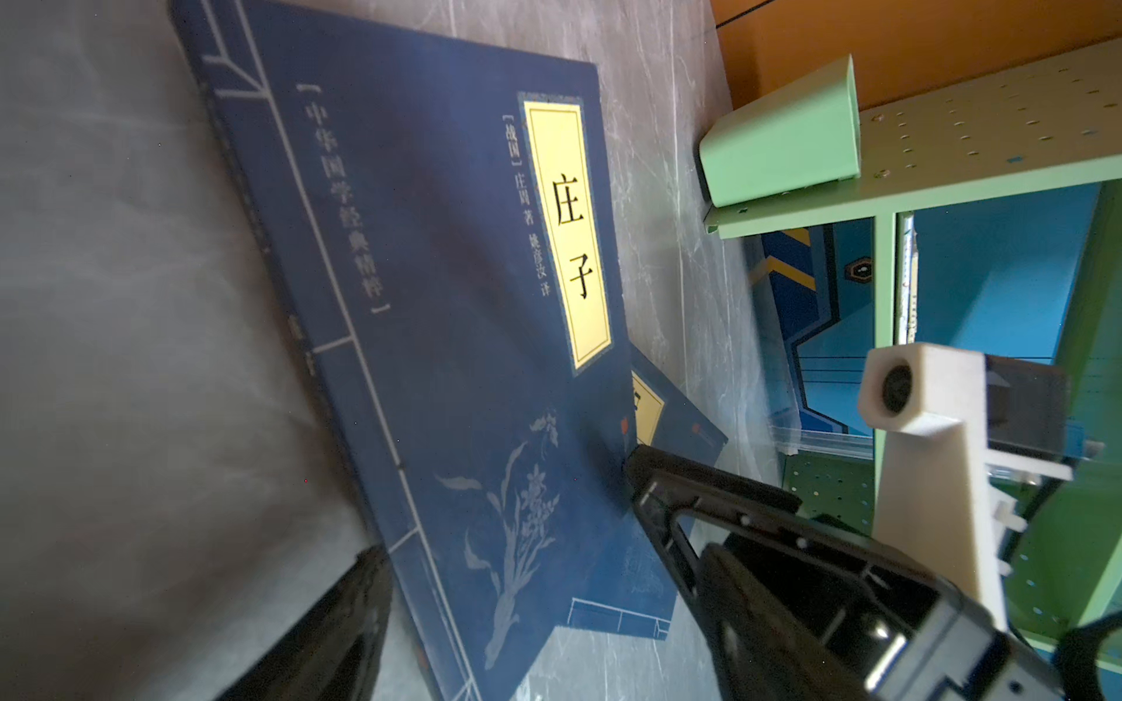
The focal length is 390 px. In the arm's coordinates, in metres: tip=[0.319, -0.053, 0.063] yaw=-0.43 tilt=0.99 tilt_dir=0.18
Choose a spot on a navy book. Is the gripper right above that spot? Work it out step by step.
Navy book: at (418, 154)
Going straight down, the gripper lands at: (459, 535)
Error right in the image ≈ -0.014 m
Error up in the image ≈ 0.098 m
Image right, in the arm's axes = (cos(yaw), sin(yaw)) = (cos(-0.43), sin(-0.43)) = (0.909, -0.417)
Image up, in the arm's axes = (-sin(yaw), cos(yaw)) = (0.417, 0.909)
Move = error right × image right + error up × image up = -0.014 × (0.909, -0.417) + 0.098 × (0.417, 0.909) = (0.028, 0.095) m
New position = tip + move = (0.319, -0.053) + (0.028, 0.095) = (0.347, 0.042) m
Distance to move = √(0.028² + 0.095²) = 0.099 m
Lined up (within 0.02 m)? 0.099 ≥ 0.02, so no
